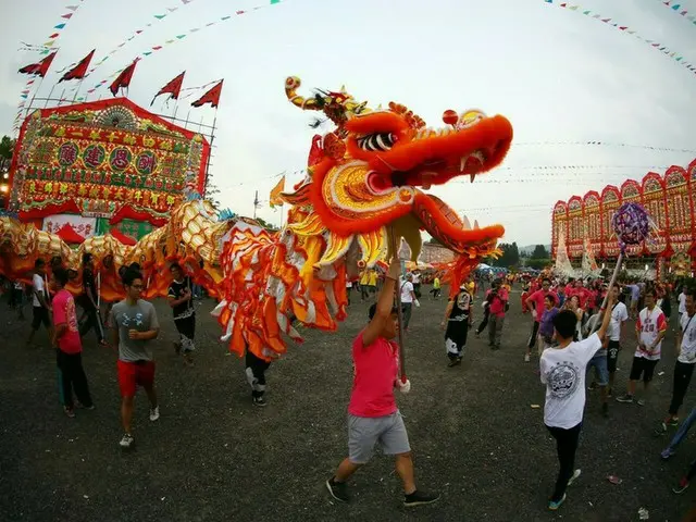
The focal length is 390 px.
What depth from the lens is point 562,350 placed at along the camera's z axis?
2773 mm

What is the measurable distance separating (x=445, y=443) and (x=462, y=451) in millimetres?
202

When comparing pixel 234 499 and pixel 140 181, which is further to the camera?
pixel 140 181

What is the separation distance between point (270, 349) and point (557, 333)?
239 cm

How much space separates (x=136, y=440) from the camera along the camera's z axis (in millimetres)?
3662

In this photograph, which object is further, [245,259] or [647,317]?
[647,317]

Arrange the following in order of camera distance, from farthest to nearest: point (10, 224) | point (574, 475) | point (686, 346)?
point (10, 224), point (686, 346), point (574, 475)

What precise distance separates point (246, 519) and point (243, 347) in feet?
4.95

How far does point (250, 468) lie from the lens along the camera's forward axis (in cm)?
332

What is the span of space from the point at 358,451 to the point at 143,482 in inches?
69.7

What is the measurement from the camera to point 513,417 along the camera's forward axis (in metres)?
4.56

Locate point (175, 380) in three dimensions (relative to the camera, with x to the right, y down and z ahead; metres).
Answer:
(-2.33, 1.61, 5.30)

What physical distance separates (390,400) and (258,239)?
2389 mm

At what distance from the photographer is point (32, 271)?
689 centimetres

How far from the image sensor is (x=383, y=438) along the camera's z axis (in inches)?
106

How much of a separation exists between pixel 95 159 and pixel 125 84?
385cm

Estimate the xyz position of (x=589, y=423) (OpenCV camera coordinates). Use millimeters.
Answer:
(2731, 1835, 4418)

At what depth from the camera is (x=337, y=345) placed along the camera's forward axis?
7.74 m

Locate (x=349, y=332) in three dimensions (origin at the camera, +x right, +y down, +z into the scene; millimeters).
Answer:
(38, 1667, 9164)

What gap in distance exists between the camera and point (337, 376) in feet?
18.9

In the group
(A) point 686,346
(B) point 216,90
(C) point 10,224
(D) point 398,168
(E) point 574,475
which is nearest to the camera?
(D) point 398,168

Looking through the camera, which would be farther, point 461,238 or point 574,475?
point 574,475

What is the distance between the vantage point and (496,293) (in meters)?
7.61
